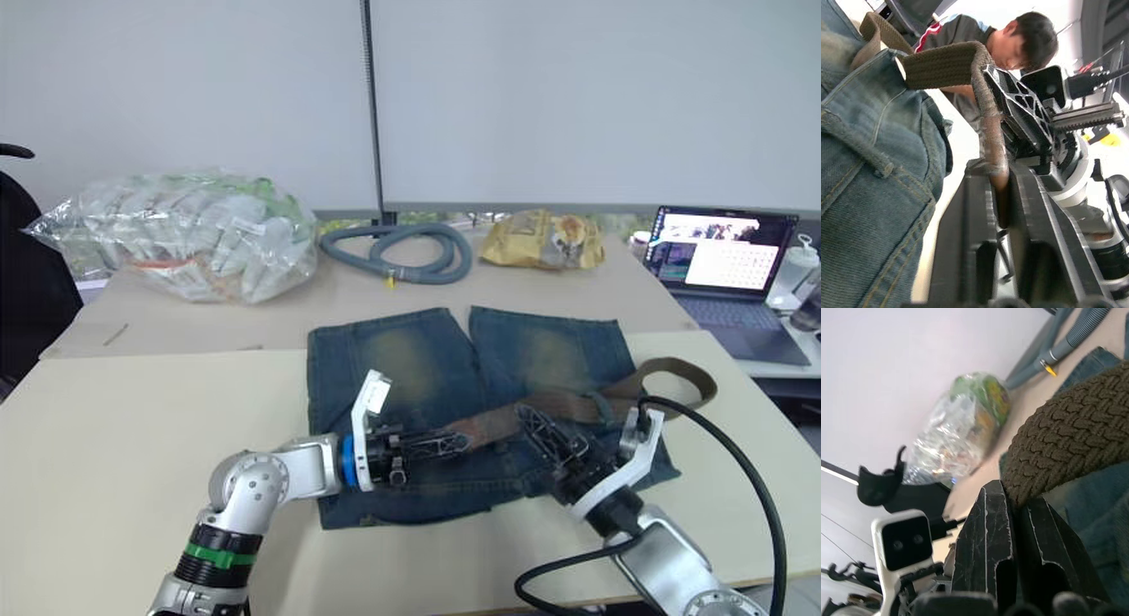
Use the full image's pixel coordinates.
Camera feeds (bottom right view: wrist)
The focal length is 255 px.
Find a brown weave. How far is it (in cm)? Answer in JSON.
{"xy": [1093, 430], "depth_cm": 7.0}
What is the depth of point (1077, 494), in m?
0.25
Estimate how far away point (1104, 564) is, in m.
0.17
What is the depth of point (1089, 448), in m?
0.07
